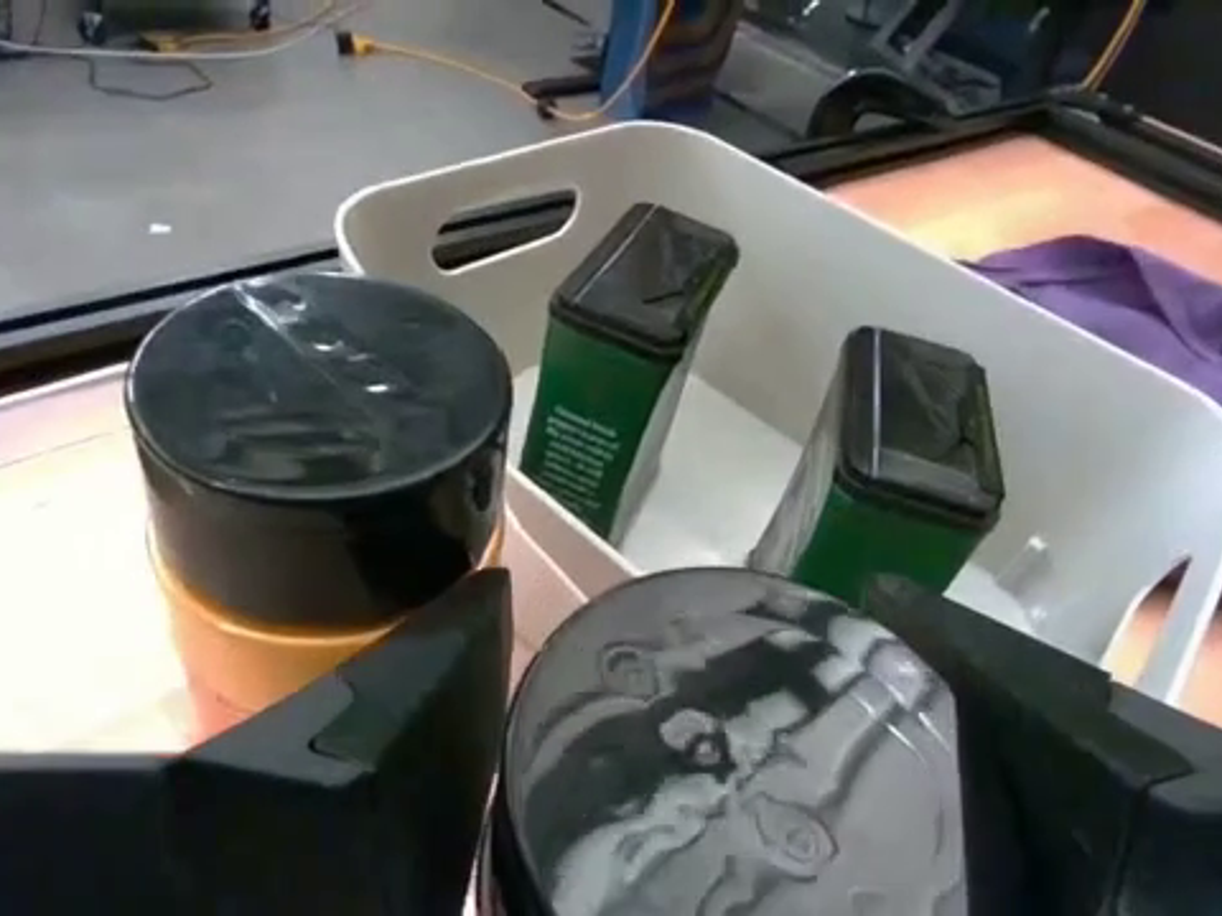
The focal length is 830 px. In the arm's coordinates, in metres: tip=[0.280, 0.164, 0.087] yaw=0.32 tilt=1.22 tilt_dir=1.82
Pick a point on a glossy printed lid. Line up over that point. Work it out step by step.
Glossy printed lid: at (737, 741)
Spot straight below the gripper: (556, 899)
Gap right in the picture ≈ 0.001 m
Gap up in the picture ≈ -0.028 m (measured in the arm's xy plane; from this camera angle, the point appears above the landing spot)
Picture right, in the arm's axes = (cos(yaw), sin(yaw)) = (cos(0.32), sin(0.32)) = (0.949, 0.315)
Picture up, in the arm's axes = (-sin(yaw), cos(yaw)) = (-0.315, 0.949)
Move = gap right × picture right + gap up × picture up = 0.001 × (0.949, 0.315) + (-0.028) × (-0.315, 0.949) = (0.010, -0.026) m
New position = tip + move = (0.280, 0.164) + (0.010, -0.026) = (0.290, 0.138) m
Distance to move = √(0.010² + (-0.026)²) = 0.028 m
Lined up before the move (within 0.02 m)? 0.028 ≥ 0.02, so no
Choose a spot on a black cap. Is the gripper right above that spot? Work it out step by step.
Black cap: at (316, 512)
Spot straight below the gripper: (556, 899)
Gap right in the picture ≈ -0.044 m
Gap up in the picture ≈ -0.005 m (measured in the arm's xy plane; from this camera angle, the point appears above the landing spot)
Picture right, in the arm's axes = (cos(yaw), sin(yaw)) = (cos(0.32), sin(0.32)) = (0.949, 0.315)
Picture up, in the arm's axes = (-sin(yaw), cos(yaw)) = (-0.315, 0.949)
Move = gap right × picture right + gap up × picture up = -0.044 × (0.949, 0.315) + (-0.005) × (-0.315, 0.949) = (-0.040, -0.019) m
New position = tip + move = (0.280, 0.164) + (-0.040, -0.019) = (0.240, 0.145) m
Distance to move = √((-0.040)² + (-0.019)²) = 0.044 m
Lined up (within 0.02 m)? 0.044 ≥ 0.02, so no
